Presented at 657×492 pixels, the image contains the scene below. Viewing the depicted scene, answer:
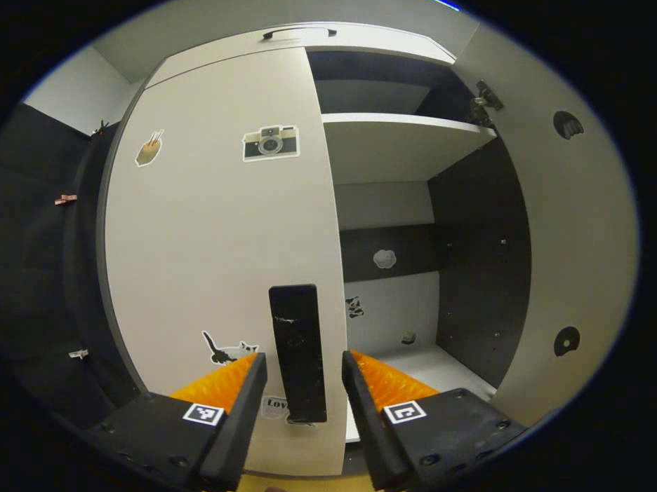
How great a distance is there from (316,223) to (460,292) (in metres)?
0.389

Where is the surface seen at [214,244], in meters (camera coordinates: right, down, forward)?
(-0.093, -0.001, 0.168)

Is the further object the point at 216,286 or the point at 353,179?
the point at 353,179

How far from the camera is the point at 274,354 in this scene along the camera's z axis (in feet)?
0.551

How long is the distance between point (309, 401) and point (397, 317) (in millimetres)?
421

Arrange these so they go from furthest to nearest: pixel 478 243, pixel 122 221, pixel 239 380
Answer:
pixel 478 243, pixel 122 221, pixel 239 380

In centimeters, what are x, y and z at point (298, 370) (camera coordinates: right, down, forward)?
(-1.8, 9.8, 13.2)

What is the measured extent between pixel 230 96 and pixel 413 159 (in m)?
0.299

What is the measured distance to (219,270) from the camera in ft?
0.550

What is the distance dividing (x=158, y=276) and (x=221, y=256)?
0.239 feet

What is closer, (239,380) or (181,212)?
(239,380)

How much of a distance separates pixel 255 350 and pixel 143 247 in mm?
155

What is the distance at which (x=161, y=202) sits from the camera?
0.543ft

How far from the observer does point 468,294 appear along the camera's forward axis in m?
0.372

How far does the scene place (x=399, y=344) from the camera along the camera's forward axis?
0.505 metres

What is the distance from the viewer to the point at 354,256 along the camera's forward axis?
49.3cm

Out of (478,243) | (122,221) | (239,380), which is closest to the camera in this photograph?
(239,380)

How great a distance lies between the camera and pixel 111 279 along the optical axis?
0.517ft

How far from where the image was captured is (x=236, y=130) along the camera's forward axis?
0.564 ft

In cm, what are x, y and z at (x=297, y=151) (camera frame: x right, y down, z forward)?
(-2.4, -9.2, 17.4)

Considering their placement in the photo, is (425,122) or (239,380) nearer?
(239,380)

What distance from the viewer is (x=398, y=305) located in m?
0.506

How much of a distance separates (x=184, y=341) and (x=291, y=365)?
116 millimetres
